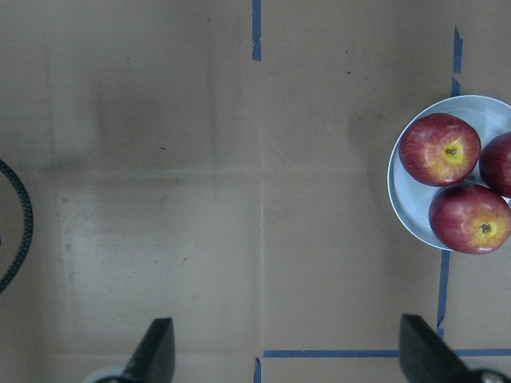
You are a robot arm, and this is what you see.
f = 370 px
Operator: Does the apple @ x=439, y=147 have to shift right or left so it's in the horizontal middle of the photo?
Robot: left
Operator: what vertical direction in the picture gets the gripper away from the plate @ x=489, y=115, down or up?
Robot: down
Operator: If the gripper wants to line up with the plate @ x=489, y=115, which way should it move laterally?
Robot: right
